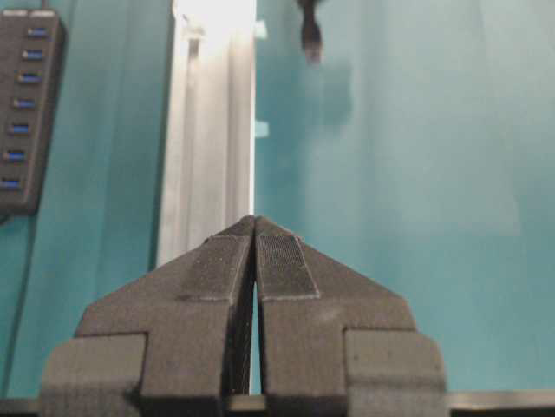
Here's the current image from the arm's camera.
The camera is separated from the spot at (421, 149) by 41 cm.
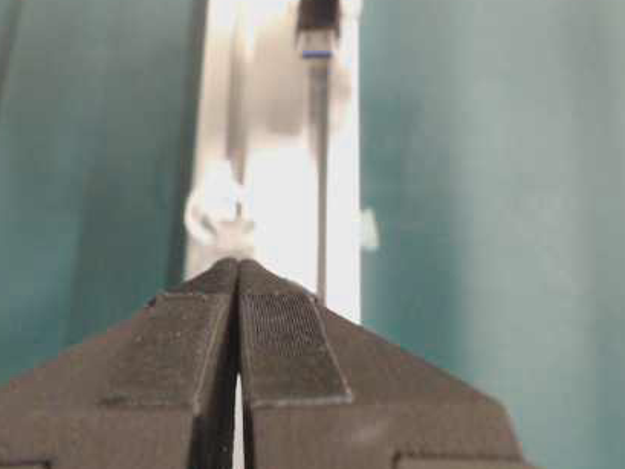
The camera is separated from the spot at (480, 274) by 36 cm.
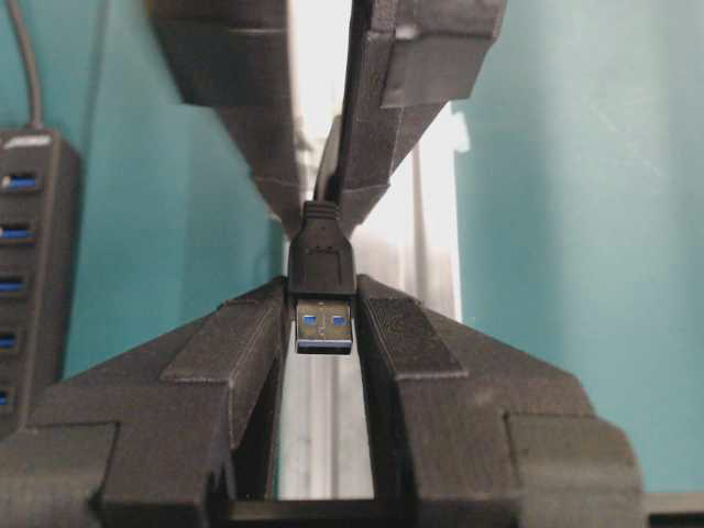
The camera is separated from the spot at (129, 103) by 30 cm.
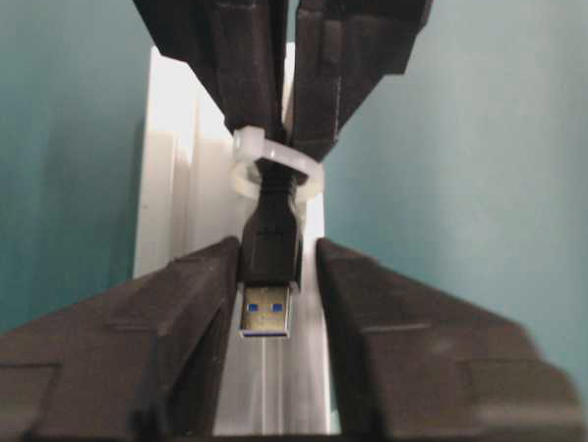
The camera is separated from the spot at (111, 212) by 22 cm.
